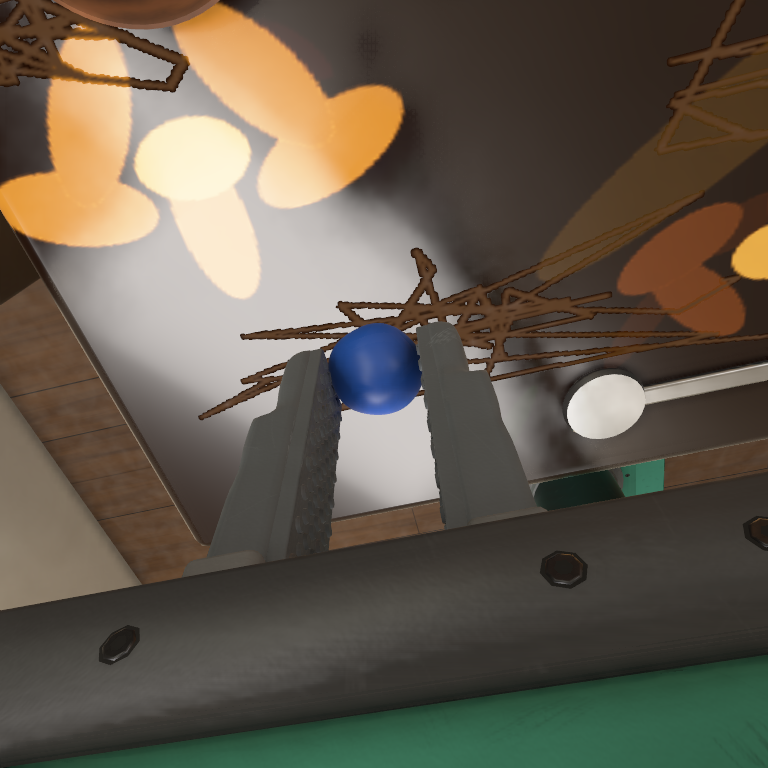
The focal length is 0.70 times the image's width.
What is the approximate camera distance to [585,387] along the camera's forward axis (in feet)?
1.176

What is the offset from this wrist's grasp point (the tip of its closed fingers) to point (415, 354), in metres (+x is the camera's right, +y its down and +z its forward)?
(0.010, -0.003, -0.007)

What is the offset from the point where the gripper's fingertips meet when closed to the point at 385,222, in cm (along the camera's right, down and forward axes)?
(0.3, -8.7, 15.6)

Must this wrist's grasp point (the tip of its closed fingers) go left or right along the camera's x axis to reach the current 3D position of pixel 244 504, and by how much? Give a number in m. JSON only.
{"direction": "left", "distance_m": 0.023}

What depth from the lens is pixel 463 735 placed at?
0.149 ft

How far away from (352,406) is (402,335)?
2.3cm

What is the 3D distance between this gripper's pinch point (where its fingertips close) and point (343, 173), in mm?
180

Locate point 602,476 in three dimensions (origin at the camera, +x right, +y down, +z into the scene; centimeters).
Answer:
(39.8, 16.9, 99.6)

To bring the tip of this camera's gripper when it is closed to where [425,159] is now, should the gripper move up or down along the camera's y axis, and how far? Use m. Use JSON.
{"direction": "up", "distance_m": 0.115}

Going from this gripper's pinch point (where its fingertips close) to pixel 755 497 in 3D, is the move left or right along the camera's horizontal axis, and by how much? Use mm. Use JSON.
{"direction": "right", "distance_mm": 42}

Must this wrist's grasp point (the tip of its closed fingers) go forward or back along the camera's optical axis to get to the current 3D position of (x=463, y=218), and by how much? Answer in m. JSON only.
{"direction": "forward", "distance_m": 0.155}

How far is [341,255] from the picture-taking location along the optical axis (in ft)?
1.041

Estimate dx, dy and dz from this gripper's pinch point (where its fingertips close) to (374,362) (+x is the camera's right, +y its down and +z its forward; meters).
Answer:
(-0.001, -0.001, -0.013)

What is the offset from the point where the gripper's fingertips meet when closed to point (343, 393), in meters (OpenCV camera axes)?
(-0.009, 0.007, -0.008)

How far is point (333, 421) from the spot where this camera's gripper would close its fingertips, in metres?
0.022

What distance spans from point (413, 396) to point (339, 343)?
0.97 inches

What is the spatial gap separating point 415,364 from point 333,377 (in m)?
0.022

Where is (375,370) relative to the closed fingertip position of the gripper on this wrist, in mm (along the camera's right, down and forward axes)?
(0, 1, -14)

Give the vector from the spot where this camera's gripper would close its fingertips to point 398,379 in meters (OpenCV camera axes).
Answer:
(0.006, 0.003, -0.012)

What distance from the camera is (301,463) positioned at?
0.106 m
